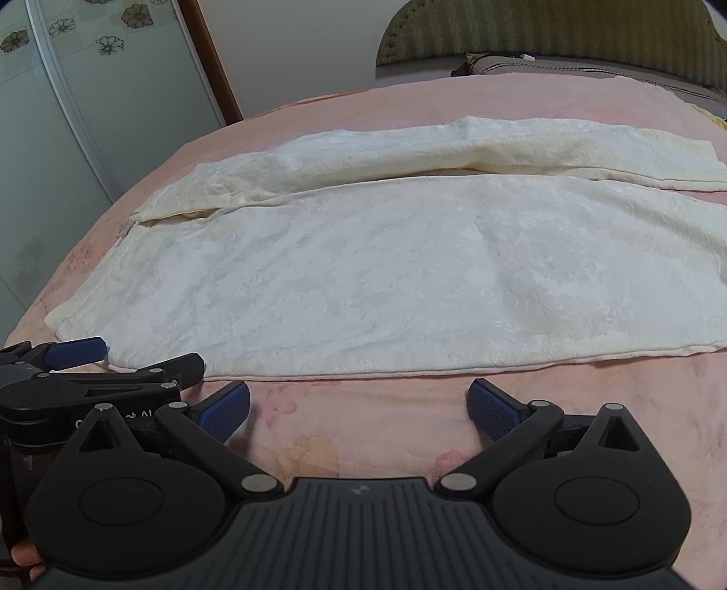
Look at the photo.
Input: How far apart, point to point, are the spot at (460, 81) and the spot at (233, 411)? Measure in cm. Tell me briefly.
Output: Estimated: 70.3cm.
Input: What is the depth value of the spot at (202, 175)? Measure in cm. Tell me briefly.
Output: I'd say 36.5cm.
Input: Need depth of the spot at (526, 42) from the camera. Measure in cm. Tell me briefly.
Output: 94.2cm, roughly.
Input: Do you think the spot at (380, 64) or the spot at (233, 411) is closer to the camera? Tell me briefly.
Output: The spot at (233, 411), it seems.
Input: Which has more distance from the camera: the spot at (176, 126) or the spot at (255, 159)? Tell me briefly.
Output: The spot at (176, 126), I'd say.
Input: From this vantage point, how far off is the spot at (460, 81)? Measure in cm. Tell me briefly.
Output: Looks like 55.5cm.
